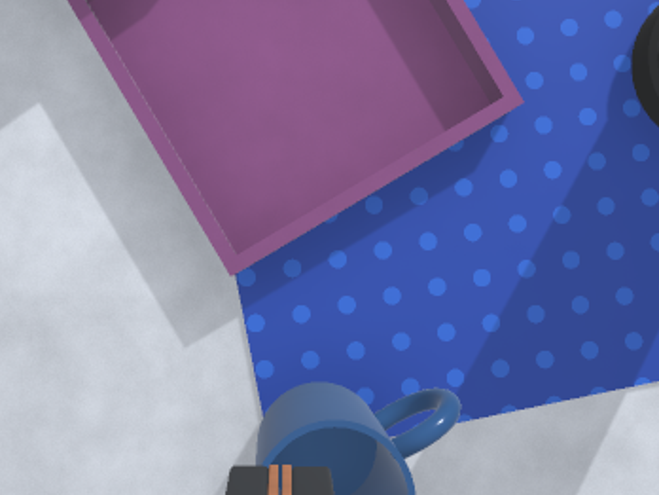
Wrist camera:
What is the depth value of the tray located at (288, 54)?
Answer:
365 mm.
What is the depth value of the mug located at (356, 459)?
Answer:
362 mm.
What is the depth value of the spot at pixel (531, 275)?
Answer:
377 mm.
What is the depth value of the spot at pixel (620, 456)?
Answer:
381 mm.
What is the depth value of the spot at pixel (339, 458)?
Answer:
361 mm.
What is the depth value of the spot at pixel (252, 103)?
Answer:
363 mm.
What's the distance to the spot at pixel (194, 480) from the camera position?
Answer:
361 mm.
